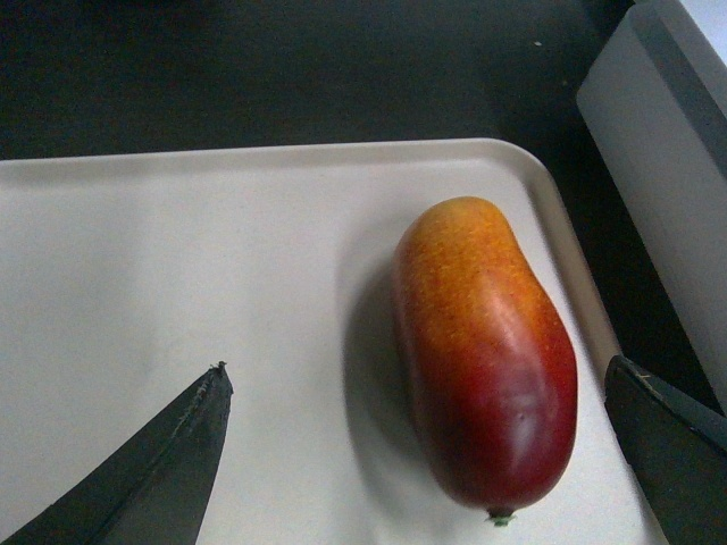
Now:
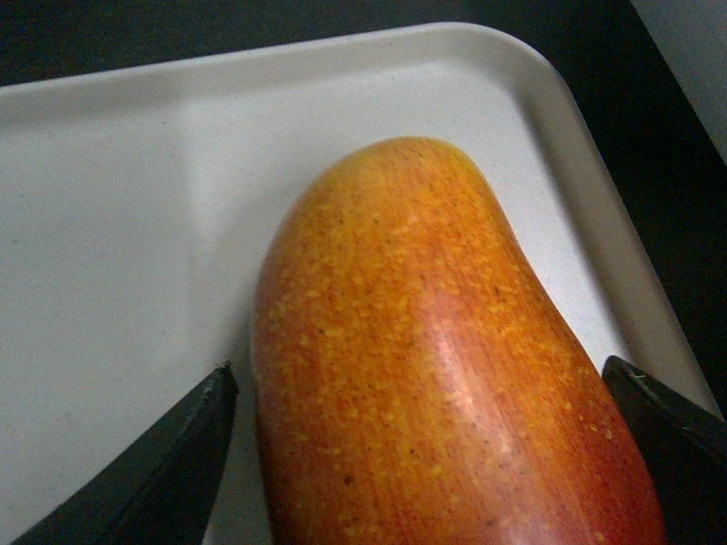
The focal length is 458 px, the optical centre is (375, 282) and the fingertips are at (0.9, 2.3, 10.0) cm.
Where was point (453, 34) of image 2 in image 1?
[489, 145]
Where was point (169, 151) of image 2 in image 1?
[325, 191]
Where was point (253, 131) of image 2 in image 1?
[371, 186]
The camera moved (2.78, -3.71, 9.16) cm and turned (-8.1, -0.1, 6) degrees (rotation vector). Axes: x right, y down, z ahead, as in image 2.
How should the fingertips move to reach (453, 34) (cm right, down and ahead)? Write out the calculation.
Match in image 1: (489, 145)
Lens distortion: small
With the camera's turn undone = (489, 145) rotated by (8.1, 0.1, -6) degrees = (477, 59)
Disparity in y = 59 − 34 = 25 px
Pixels from centre = 59 − 282 = -223 px
Depth = (focal length × move down − pixels from centre × move ahead) / disparity = (458 × (-3.71) − (-223) × 9.16) / 25 = (-1699.18 − (-2042.68)) / 25 = 343.5 / 25 = 13.7 cm
Right of the camera = (x − centre x) × depth / focal length = (453 − 375) × 13.7 / 458 = 2.3 cm
Down from the camera = (y − centre y) × depth / focal length = (34 − 282) × 13.7 / 458 = -7.4 cm
From the fingertips = (right, down, depth) − fingertips = (2.3, -7.4, 13.7) − (0.9, 2.3, 10.0) = (1.4, -9.7, 3.7) cm
Between the fingers? no
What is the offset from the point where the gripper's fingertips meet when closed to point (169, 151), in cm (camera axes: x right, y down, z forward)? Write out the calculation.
Match in image 1: (325, 191)
Lens distortion: small
With the camera's turn undone = (325, 191) rotated by (8.1, 0.1, -6) degrees = (311, 127)
Disparity in x = 311 − 169 = 142 px
Pixels from centre = 311 − 375 = -64 px
Depth = (focal length × move right − pixels from centre × move ahead) / disparity = (458 × 2.78 − (-64) × 9.16) / 142 = (1273.24 − (-586.24)) / 142 = 1859.48 / 142 = 13.1 cm
Right of the camera = (x − centre x) × depth / focal length = (169 − 375) × 13.1 / 458 = -5.9 cm
Down from the camera = (y − centre y) × depth / focal length = (151 − 282) × 13.1 / 458 = -3.7 cm
From the fingertips = (right, down, depth) − fingertips = (-5.9, -3.7, 13.1) − (0.9, 2.3, 10.0) = (-6.8, -6.0, 3.1) cm
Between the fingers? no
